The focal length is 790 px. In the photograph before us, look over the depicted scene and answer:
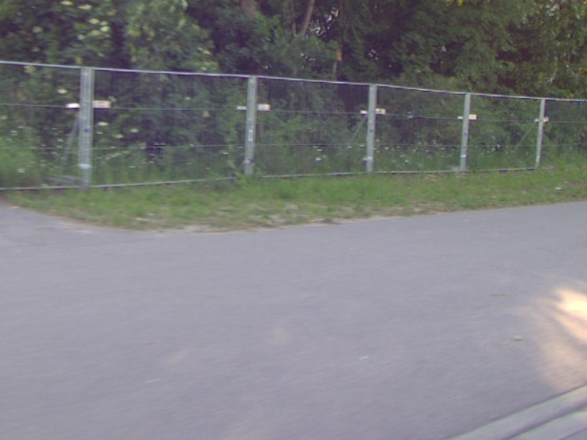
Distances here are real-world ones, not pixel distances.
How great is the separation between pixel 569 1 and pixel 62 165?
63.6ft

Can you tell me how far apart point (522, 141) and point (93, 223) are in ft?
55.2

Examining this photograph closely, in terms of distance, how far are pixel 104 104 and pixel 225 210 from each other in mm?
2630

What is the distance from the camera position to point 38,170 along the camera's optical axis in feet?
37.7

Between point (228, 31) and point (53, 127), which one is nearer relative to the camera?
point (53, 127)

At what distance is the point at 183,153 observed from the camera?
1390 cm

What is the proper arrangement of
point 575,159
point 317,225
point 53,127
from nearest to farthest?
point 317,225
point 53,127
point 575,159

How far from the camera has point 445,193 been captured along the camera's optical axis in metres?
14.6

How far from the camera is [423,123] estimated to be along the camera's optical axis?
71.4ft

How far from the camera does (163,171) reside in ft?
43.2

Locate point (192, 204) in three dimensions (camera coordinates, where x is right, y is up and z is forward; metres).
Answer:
(-1.43, 0.20, 11.10)

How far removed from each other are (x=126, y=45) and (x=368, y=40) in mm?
13427

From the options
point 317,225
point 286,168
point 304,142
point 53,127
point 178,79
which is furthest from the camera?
point 304,142

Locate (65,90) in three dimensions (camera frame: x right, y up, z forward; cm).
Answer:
(-384, 209, 1286)

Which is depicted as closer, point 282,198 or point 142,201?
point 142,201

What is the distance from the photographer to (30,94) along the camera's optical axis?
13045 mm

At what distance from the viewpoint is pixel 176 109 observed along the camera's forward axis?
53.2ft

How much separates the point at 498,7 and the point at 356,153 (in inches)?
404

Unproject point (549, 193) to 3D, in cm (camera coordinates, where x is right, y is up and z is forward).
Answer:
(469, 52, 1584)

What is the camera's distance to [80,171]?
38.6ft

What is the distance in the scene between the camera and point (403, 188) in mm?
15109

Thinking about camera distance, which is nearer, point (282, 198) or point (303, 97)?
point (282, 198)

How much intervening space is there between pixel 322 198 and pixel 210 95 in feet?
13.5
